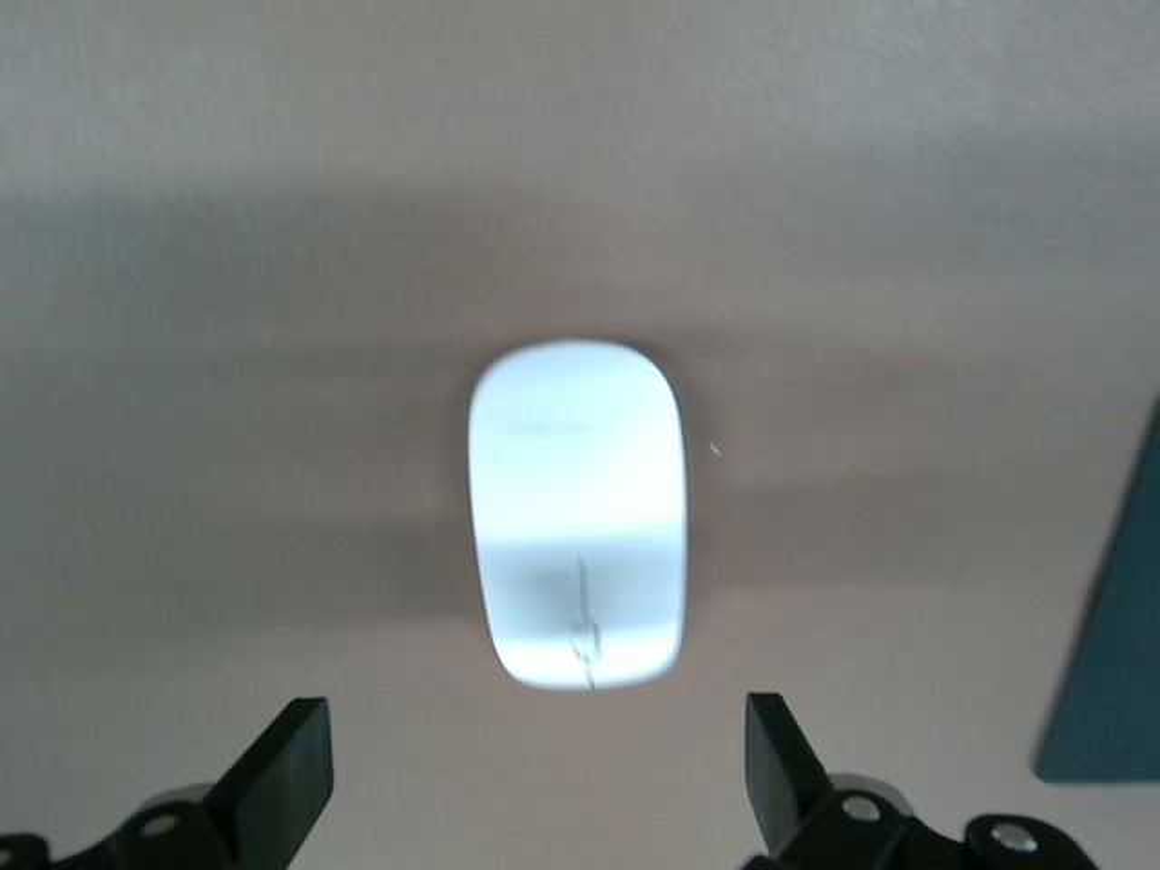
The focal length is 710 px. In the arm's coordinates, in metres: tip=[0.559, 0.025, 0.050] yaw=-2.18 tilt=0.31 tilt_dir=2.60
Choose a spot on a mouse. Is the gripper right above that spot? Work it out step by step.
Mouse: at (577, 517)
Going straight down, the gripper lands at: (546, 584)
Error right in the image: about 0.010 m
Error up in the image: about 0.023 m
Image right, in the arm's axes = (cos(yaw), sin(yaw)) = (cos(-2.18), sin(-2.18)) = (-0.572, -0.820)
Image up, in the arm's axes = (-sin(yaw), cos(yaw)) = (0.820, -0.572)
Move = error right * image right + error up * image up = 0.010 * (-0.572, -0.820) + 0.023 * (0.820, -0.572) = (0.013, -0.021) m
New position = tip + move = (0.559, 0.025) + (0.013, -0.021) = (0.572, 0.004) m
Distance to move = sqrt(0.013^2 + (-0.021)^2) = 0.025 m
Lined up (within 0.02 m)? 0.025 >= 0.02, so no
